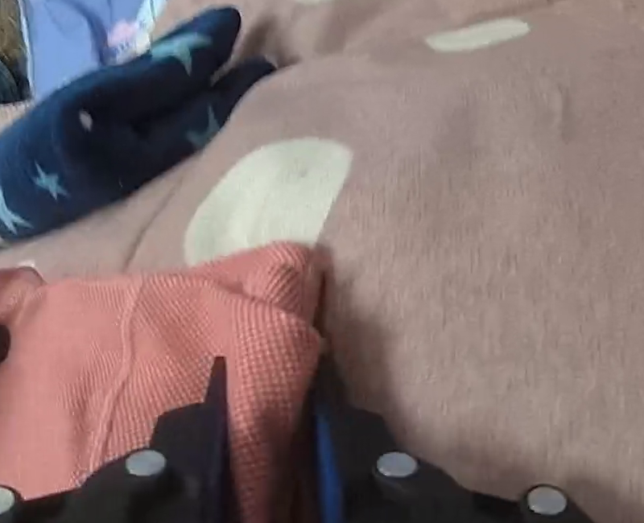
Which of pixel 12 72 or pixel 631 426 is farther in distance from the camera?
pixel 12 72

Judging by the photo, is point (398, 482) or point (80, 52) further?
point (80, 52)

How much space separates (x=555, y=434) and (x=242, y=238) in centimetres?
11.7

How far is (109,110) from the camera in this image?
258 millimetres

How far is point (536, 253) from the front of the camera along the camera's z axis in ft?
0.35

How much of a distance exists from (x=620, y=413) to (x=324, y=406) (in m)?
0.06

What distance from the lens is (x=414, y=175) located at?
5.74 inches

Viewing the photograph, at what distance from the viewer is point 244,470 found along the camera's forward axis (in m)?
0.09

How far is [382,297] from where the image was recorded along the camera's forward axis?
12.0cm

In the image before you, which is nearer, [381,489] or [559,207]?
[381,489]

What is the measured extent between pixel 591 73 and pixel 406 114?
0.07 meters

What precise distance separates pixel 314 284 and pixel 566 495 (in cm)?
7.9

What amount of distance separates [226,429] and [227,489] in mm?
12

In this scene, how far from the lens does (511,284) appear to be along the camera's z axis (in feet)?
0.35

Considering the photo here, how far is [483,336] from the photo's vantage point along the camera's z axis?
0.10 metres

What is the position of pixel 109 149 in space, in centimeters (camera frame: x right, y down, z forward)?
(-11.9, -6.3, 25.4)

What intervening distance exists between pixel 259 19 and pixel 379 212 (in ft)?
1.05

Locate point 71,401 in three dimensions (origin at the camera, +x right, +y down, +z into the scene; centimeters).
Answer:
(-7.9, 4.6, 13.9)

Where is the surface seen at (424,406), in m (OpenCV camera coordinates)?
(0.021, 0.030, 0.097)

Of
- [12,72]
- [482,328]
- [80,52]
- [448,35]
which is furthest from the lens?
[12,72]

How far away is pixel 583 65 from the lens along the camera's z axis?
152mm

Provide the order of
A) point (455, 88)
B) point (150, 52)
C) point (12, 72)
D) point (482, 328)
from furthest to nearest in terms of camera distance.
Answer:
point (12, 72) → point (150, 52) → point (455, 88) → point (482, 328)

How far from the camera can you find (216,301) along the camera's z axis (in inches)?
4.77
